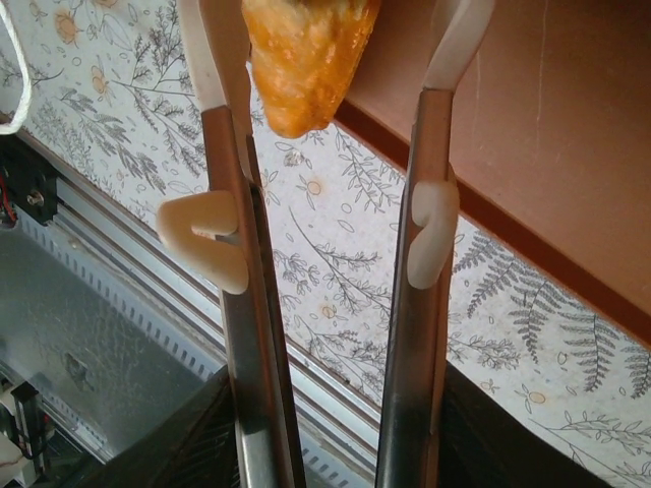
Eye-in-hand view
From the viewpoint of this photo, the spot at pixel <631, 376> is 19 centimetres away.
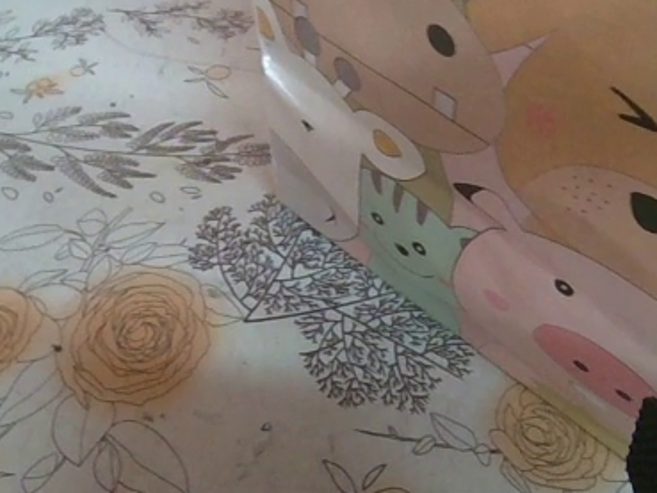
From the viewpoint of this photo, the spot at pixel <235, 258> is 20 centimetres away.
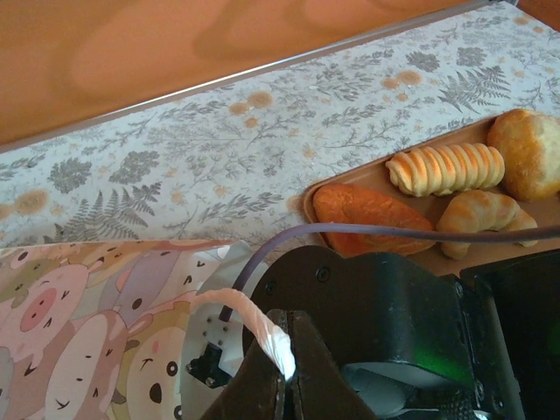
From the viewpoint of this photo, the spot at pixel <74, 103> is 53 centimetres away.
